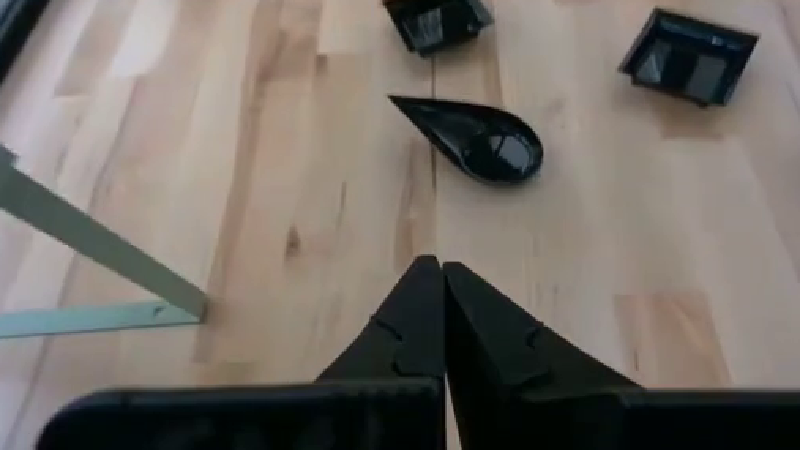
how wide would u say the square mini plate located at column 688, row 54 is
Use centimeters. Tell me briefly.
Answer: 6.1 cm, roughly.
